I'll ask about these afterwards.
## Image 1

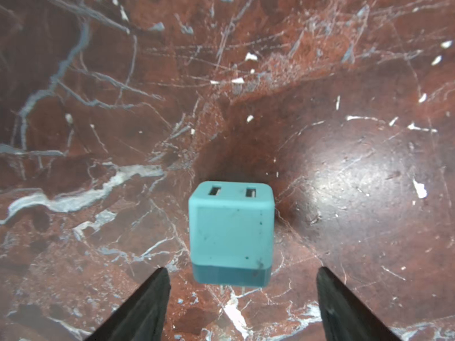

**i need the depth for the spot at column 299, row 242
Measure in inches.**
4.5

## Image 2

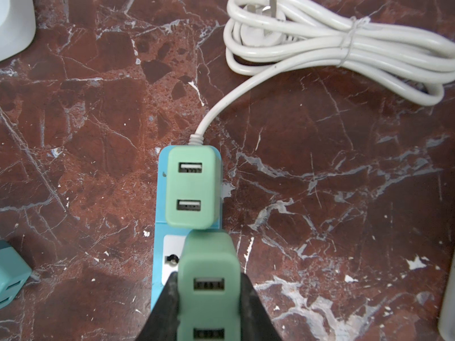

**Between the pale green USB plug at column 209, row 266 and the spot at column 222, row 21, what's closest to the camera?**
pale green USB plug at column 209, row 266

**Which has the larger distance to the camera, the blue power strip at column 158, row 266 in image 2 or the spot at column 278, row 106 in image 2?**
spot at column 278, row 106 in image 2

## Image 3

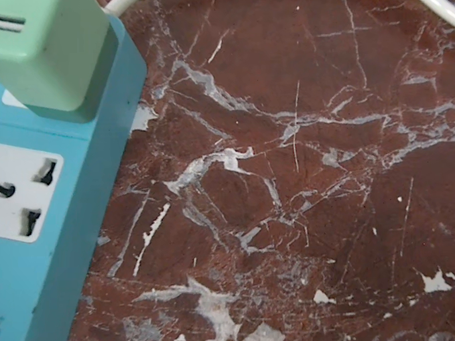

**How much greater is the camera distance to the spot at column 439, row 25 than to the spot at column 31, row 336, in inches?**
1.9

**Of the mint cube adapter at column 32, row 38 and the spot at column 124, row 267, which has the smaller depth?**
mint cube adapter at column 32, row 38

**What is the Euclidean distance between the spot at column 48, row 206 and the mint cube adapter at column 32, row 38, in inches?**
2.4

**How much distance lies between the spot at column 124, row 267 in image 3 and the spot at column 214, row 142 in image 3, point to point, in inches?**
2.6

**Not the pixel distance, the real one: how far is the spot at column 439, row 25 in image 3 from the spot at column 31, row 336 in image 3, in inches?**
8.9

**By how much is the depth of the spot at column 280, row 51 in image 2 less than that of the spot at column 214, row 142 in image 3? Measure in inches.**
2.6

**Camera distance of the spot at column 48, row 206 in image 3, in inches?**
7.4

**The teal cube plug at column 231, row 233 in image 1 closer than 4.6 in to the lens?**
Yes

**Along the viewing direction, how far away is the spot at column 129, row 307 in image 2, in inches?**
6.4

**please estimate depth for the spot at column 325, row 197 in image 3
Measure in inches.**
8.0

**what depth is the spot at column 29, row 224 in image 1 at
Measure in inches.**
5.6

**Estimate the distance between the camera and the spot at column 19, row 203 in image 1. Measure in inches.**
5.4

